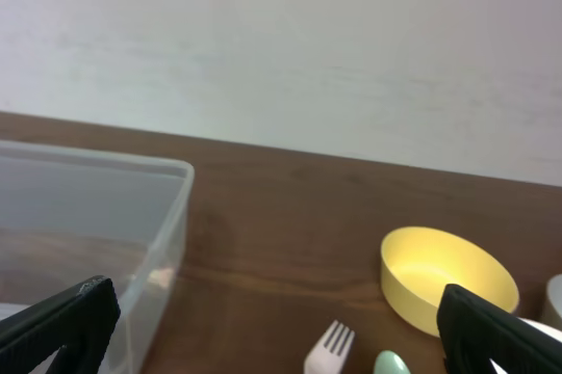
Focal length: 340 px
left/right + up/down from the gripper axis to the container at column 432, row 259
17.5 cm to the right, 15.8 cm down.

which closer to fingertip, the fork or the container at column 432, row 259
The fork.

